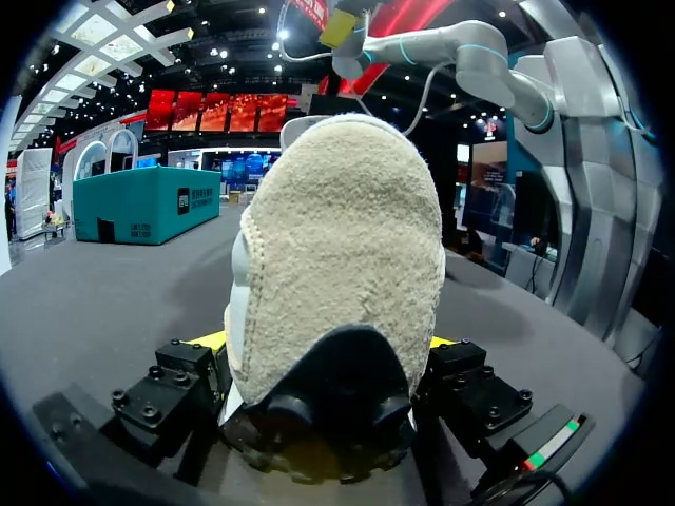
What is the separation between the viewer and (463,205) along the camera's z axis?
13.004ft

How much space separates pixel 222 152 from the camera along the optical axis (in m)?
5.35

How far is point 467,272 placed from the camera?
0.33m

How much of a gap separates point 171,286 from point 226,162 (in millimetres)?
6465

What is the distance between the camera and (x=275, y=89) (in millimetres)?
4893

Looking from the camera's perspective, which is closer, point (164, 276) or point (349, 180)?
point (349, 180)

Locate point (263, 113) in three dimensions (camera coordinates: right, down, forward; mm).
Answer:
(-1935, -3977, 5281)

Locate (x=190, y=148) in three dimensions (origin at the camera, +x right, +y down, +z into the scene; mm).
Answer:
(-4017, -2985, 4952)

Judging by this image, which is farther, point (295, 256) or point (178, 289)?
point (178, 289)

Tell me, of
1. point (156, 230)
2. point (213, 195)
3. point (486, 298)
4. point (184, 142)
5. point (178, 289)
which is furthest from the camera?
point (184, 142)

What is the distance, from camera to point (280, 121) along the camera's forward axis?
17.946 ft

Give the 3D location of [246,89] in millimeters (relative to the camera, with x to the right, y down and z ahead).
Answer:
(-2378, -4595, 4704)

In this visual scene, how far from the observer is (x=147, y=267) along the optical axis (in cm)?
22.4

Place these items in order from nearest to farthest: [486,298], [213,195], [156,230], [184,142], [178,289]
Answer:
[178,289] → [486,298] → [156,230] → [213,195] → [184,142]

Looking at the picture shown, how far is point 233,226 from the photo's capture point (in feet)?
1.68

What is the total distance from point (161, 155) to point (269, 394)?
737.3 cm

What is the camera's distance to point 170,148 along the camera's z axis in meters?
4.73

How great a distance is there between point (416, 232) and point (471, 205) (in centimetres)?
462.6

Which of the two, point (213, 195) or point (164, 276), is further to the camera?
point (213, 195)

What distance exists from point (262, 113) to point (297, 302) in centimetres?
685.3

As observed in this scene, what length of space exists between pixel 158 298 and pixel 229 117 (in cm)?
679.5

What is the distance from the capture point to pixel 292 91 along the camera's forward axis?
5.02 meters

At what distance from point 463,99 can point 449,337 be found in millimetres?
6408
